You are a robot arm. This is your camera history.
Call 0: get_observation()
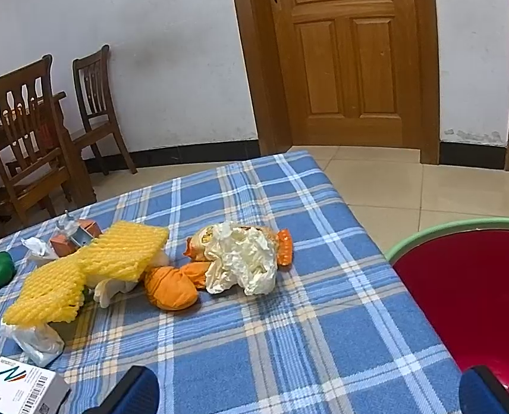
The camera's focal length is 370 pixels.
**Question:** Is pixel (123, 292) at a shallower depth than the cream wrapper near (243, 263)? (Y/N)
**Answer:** N

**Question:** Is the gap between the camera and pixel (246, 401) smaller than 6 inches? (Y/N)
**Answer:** N

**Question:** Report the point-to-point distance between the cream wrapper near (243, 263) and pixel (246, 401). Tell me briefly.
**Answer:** That's roughly 3.7 inches.

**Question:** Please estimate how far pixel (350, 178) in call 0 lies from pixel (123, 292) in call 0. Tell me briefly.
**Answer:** About 59.8 inches apart.

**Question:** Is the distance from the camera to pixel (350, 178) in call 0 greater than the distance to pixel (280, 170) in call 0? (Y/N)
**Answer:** Y

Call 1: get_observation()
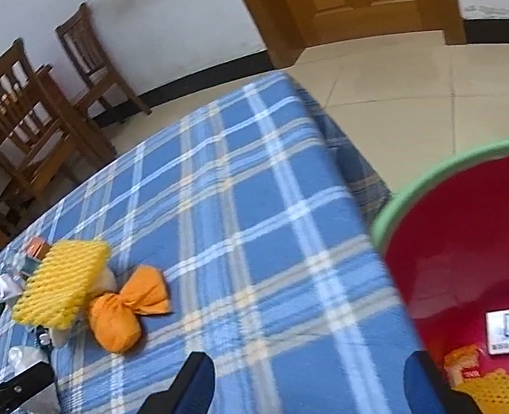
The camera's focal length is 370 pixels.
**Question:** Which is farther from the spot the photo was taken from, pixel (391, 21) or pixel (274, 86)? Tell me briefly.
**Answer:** That would be pixel (391, 21).

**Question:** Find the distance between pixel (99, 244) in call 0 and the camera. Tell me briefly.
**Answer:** 11.6 inches from the camera.

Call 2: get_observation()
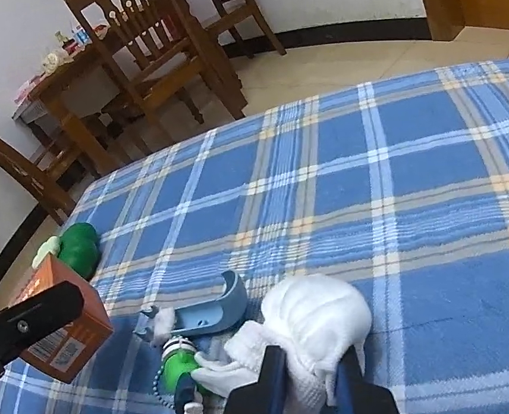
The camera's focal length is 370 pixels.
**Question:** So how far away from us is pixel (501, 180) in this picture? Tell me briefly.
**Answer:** It's about 6.3 inches away.

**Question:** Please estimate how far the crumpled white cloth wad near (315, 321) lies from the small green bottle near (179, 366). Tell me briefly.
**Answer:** Around 2.9 inches.

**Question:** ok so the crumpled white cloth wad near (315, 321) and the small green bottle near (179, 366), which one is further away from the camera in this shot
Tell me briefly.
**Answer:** It would be the small green bottle.

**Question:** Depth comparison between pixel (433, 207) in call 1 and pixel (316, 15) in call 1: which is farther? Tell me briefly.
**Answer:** That's pixel (316, 15) in call 1.

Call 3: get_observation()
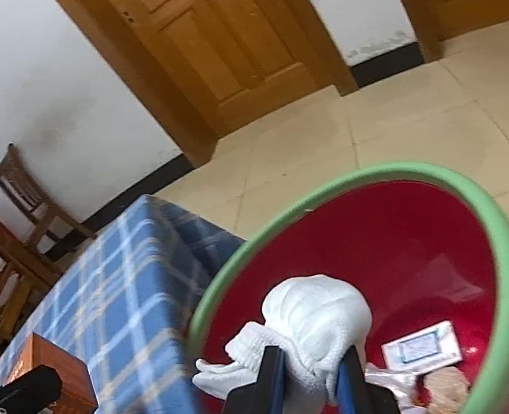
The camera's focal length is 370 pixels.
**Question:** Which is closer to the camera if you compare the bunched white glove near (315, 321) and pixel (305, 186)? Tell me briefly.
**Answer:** The bunched white glove near (315, 321) is closer to the camera.

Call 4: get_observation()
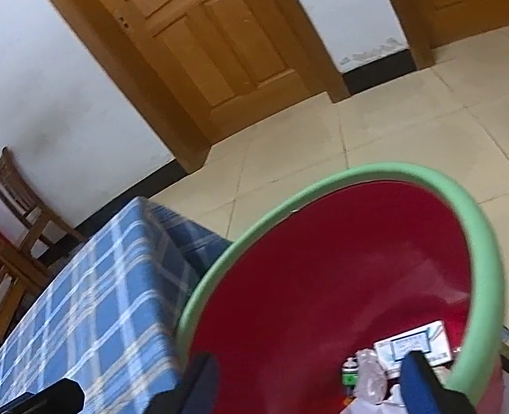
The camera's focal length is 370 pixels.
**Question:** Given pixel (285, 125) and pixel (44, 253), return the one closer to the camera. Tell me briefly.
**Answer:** Pretty sure it's pixel (285, 125).

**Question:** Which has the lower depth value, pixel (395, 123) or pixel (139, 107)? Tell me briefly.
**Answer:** Pretty sure it's pixel (395, 123).

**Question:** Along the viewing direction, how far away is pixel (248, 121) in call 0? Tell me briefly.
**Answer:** That's 81.8 inches.

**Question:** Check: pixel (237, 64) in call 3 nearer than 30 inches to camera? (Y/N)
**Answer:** N

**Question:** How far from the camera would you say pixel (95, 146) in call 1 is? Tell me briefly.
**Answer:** It's roughly 67.9 inches from the lens.

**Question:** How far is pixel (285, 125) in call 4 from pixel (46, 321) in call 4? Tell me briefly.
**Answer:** About 61.9 inches apart.

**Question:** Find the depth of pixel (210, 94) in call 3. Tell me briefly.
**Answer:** That's 79.0 inches.

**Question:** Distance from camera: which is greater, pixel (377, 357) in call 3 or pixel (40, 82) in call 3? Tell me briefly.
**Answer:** That's pixel (40, 82) in call 3.

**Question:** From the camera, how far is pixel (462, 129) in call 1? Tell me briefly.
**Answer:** Roughly 39.3 inches from the viewpoint.

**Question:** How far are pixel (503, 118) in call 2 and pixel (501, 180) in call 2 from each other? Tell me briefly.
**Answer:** About 2.4 inches.

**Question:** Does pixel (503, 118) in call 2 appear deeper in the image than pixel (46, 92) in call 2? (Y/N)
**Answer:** N

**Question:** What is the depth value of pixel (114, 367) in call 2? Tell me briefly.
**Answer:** It's about 8.0 inches away.

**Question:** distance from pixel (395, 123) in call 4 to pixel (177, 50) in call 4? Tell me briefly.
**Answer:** It comes to 48.0 inches.

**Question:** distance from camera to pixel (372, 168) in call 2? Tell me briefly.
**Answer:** I'd estimate 8.4 inches.

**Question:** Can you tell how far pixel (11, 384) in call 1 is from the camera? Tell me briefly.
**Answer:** Approximately 7.4 inches.

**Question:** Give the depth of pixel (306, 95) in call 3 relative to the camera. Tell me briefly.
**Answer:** It's about 75.9 inches away.

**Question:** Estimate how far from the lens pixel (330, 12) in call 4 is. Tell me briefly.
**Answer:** Estimated at 57.0 inches.

